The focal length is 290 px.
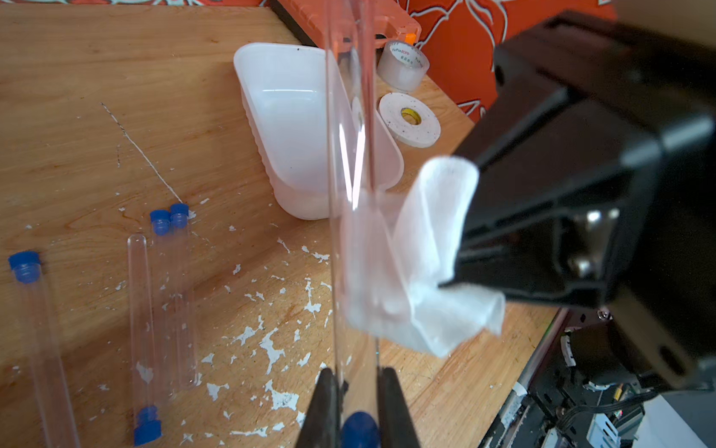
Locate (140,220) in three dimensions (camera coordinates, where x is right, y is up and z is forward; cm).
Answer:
(-21.4, 0.4, 28.7)

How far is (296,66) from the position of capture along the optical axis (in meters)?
0.421

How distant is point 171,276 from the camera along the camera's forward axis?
0.884ft

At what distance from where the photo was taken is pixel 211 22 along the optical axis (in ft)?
1.593

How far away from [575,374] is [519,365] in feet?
0.241

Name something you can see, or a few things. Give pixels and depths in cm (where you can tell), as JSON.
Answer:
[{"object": "clear test tube", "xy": [350, 106]}, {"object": "white tray", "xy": [286, 71], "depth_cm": 42.1}, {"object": "scuffed wooden table", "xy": [82, 85], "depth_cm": 34.2}, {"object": "crumpled white tissue", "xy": [428, 258]}]

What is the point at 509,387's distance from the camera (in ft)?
1.061

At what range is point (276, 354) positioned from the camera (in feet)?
0.871

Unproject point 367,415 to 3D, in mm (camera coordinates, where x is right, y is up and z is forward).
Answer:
(3, -54, 86)

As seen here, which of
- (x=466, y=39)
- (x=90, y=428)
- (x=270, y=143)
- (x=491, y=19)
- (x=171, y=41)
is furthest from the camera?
(x=466, y=39)

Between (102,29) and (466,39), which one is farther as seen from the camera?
(466,39)

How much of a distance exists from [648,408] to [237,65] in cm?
66.5

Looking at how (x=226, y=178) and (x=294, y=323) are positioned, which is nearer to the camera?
(x=294, y=323)

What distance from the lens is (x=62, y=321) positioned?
23.0 cm

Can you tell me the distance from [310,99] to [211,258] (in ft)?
0.923

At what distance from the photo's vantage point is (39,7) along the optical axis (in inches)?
15.04

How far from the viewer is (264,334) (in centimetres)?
27.1

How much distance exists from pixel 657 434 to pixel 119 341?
60.0cm
